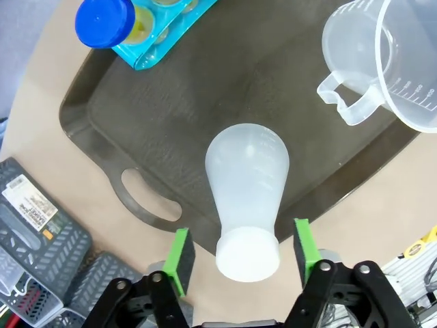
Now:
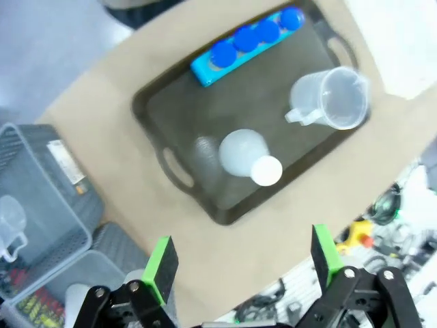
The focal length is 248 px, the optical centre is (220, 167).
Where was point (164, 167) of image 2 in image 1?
[126, 202]
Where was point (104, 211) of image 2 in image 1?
[93, 242]
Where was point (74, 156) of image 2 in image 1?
[43, 187]
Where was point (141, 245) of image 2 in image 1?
[144, 273]
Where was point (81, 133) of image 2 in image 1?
[40, 162]
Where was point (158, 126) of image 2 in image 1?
[110, 140]
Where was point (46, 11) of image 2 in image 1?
out of view
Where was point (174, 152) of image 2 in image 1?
[143, 173]
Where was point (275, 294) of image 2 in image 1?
hidden
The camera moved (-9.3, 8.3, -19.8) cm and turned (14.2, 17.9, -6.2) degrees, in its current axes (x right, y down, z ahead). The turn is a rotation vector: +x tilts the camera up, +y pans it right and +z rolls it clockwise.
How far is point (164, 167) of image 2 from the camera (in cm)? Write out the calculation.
Same point in image 1: (126, 202)
Lens distortion: too large to triangulate
Depth by eye ≈ 39.9 cm
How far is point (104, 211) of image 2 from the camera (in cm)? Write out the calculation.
Same point in image 1: (93, 242)
Lens distortion: too large to triangulate
Depth by eye ≈ 43.5 cm
